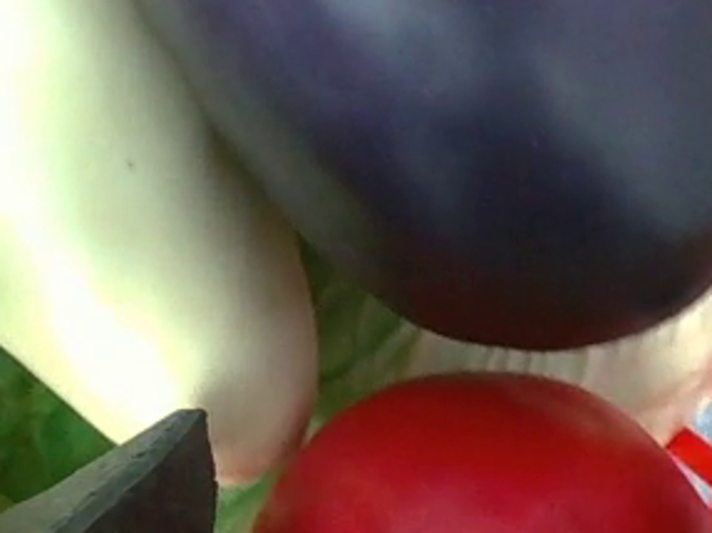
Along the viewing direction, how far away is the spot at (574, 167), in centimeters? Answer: 11.9
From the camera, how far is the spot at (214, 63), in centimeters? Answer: 13.1
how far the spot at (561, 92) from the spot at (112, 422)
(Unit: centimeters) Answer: 8.4
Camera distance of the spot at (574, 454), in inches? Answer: 5.6
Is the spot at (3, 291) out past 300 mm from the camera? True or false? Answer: false
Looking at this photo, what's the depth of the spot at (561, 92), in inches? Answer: 4.5
